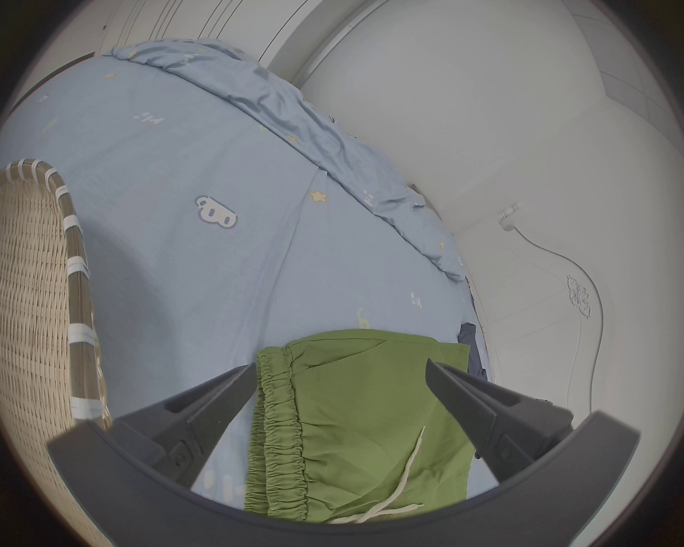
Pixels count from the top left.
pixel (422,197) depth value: 69.7 centimetres
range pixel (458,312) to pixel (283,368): 68.0 centimetres
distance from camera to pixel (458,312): 61.2 centimetres
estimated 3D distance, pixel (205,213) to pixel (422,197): 76.1 centimetres
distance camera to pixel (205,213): 16.3 centimetres
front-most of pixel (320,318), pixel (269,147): pixel (320,318)
